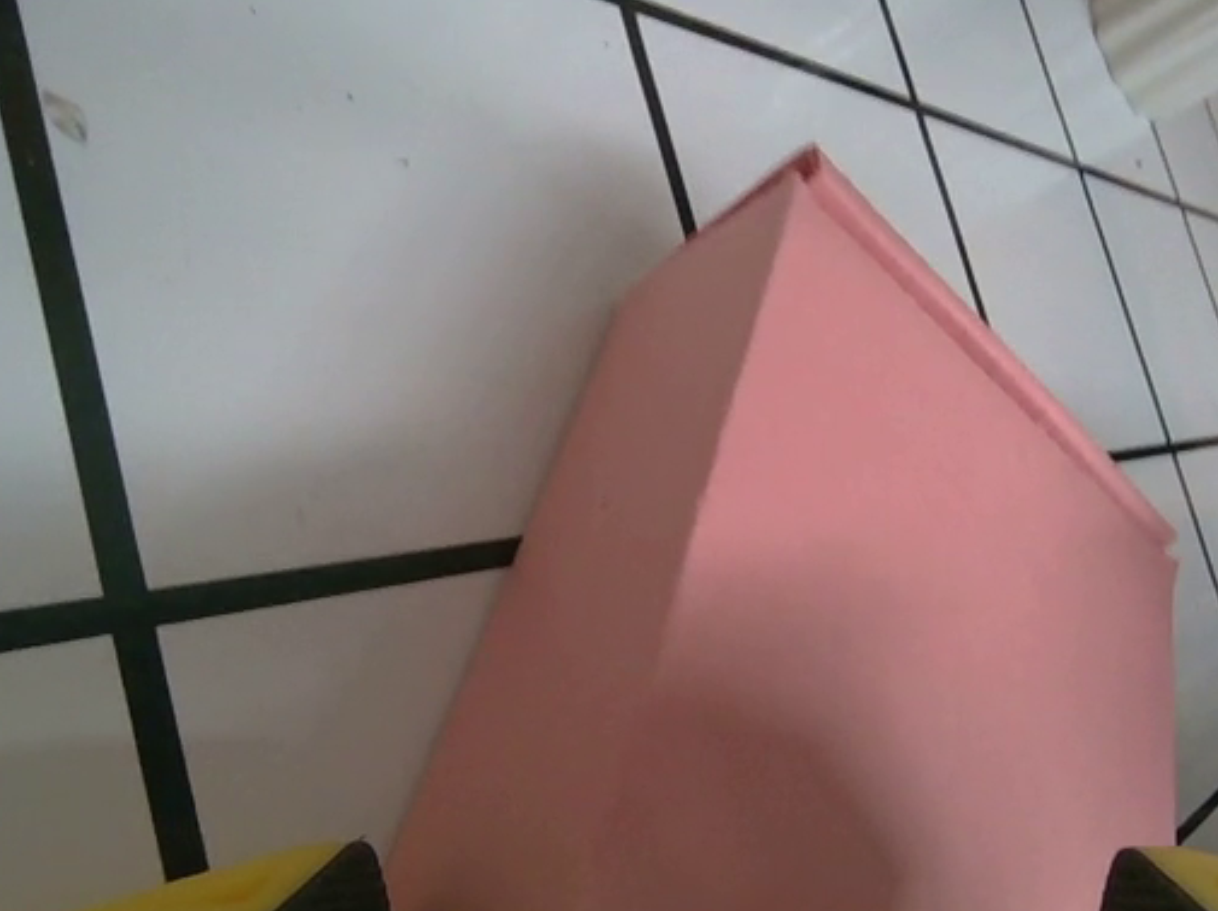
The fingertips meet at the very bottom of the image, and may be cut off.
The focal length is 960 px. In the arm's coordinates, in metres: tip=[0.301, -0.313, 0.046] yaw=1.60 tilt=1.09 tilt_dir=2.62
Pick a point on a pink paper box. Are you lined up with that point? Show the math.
Pink paper box: at (809, 743)
Where the gripper would land if it went straight down: (745, 890)
Offset right in the image ≈ 0.005 m
Offset up in the image ≈ 0.015 m
Image right, in the arm's axes = (cos(yaw), sin(yaw)) = (cos(1.60), sin(1.60)) = (-0.029, 1.000)
Image up, in the arm's axes = (-sin(yaw), cos(yaw)) = (-1.000, -0.029)
Move = offset right × image right + offset up × image up = 0.005 × (-0.029, 1.000) + 0.015 × (-1.000, -0.029) = (-0.015, 0.005) m
Goal = tip + move = (0.301, -0.313) + (-0.015, 0.005) = (0.286, -0.308) m
Distance to move = √((-0.015)² + 0.005²) = 0.016 m
Lined up (within 0.02 m)? 0.016 < 0.02, so yes
